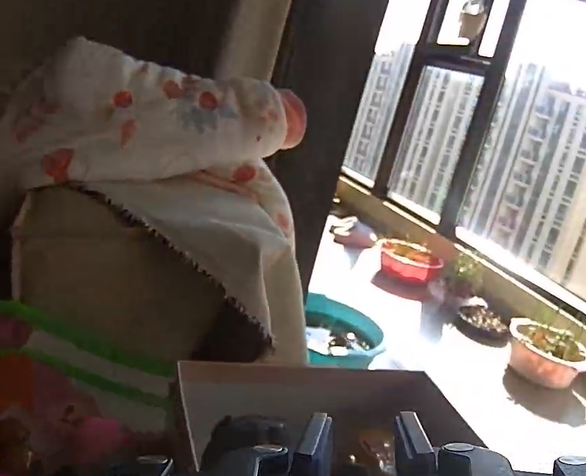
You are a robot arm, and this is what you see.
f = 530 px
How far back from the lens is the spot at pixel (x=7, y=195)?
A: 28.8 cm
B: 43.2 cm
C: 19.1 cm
B: 43.2 cm
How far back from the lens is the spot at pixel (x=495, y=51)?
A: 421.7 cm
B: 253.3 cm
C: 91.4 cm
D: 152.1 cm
B: 253.3 cm
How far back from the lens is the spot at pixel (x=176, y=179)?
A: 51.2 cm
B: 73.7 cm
A: 51.2 cm
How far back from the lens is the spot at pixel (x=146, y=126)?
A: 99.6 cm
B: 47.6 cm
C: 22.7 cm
B: 47.6 cm
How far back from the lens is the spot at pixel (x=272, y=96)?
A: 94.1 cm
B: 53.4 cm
B: 53.4 cm
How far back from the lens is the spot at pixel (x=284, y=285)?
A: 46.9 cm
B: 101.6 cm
A: 46.9 cm
